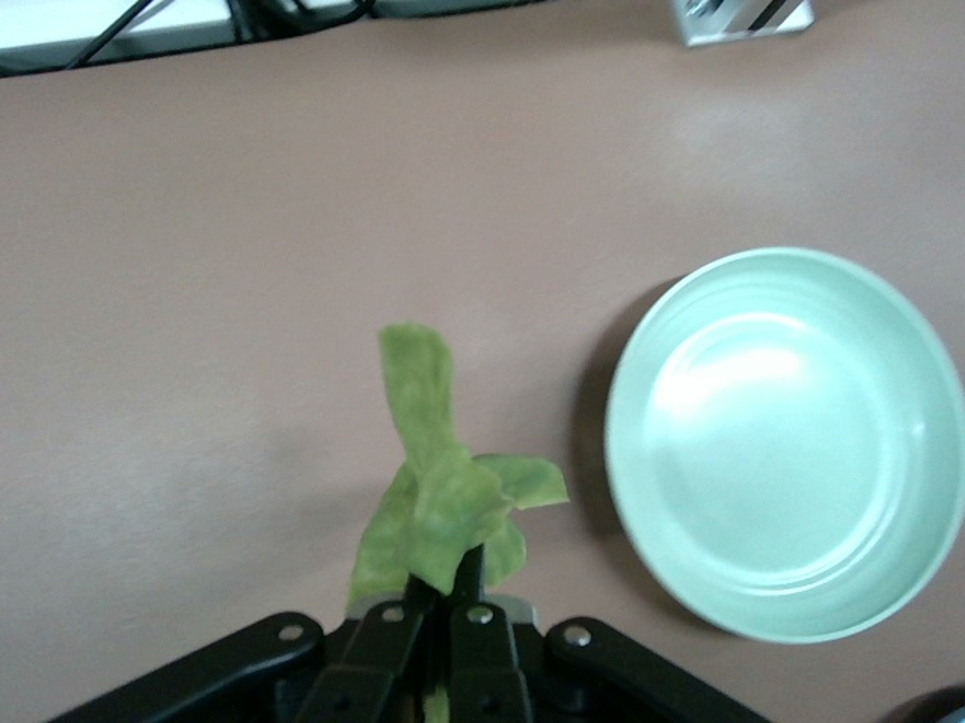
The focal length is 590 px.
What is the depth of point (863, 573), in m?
0.303
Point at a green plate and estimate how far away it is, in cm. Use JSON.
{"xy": [784, 445], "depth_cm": 31.2}
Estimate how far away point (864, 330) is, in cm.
31.8
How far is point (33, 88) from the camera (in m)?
0.289
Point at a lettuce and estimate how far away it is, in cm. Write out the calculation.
Position in the image: (441, 503)
Edge pixels: (399, 471), (565, 491)
Apparent size = sqrt((565 - 399)**2 + (491 - 471)**2) = 167 px
Real size ~ 4.4 cm
Distance from the camera = focal length * real size / apparent size = 590 * 4.4 / 167 = 15.5 cm
